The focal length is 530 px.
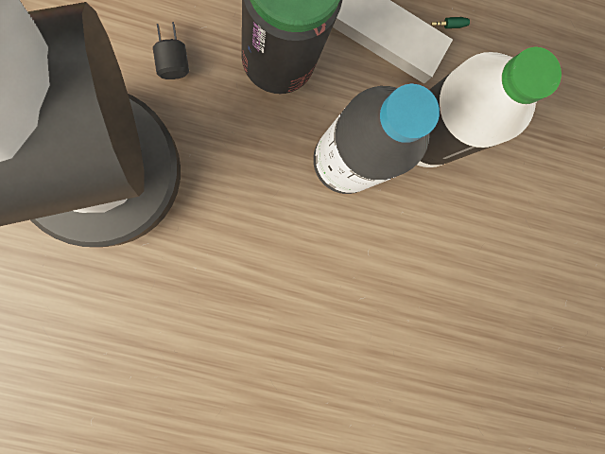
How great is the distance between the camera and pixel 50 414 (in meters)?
0.43

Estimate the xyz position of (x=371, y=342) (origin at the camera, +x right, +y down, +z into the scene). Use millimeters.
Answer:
(62, 103, 466)

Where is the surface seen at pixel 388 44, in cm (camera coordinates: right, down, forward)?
(7.4, -15.7, 45.4)

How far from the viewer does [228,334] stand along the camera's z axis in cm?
45.1

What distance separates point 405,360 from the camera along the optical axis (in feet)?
1.54

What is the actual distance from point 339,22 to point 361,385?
31.7 cm

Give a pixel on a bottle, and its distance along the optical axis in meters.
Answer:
(489, 102), 0.330 meters

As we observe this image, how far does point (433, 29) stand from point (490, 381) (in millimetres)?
318

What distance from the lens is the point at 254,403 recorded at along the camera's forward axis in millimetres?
453

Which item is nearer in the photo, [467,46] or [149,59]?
[149,59]

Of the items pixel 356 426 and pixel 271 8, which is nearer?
pixel 271 8

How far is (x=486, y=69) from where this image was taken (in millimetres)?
332

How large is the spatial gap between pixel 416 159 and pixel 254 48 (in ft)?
0.46

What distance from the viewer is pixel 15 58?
19.4 centimetres

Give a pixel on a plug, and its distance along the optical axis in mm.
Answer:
(453, 23), 473 mm

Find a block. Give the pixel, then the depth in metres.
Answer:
[393, 35], 0.455 metres

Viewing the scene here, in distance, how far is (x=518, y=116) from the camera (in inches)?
13.14

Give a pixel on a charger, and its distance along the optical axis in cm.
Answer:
(170, 57), 42.5 cm

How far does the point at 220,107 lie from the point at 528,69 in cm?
25.3

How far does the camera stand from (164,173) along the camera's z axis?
414 mm

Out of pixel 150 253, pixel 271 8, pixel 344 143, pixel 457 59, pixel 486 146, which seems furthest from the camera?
pixel 457 59
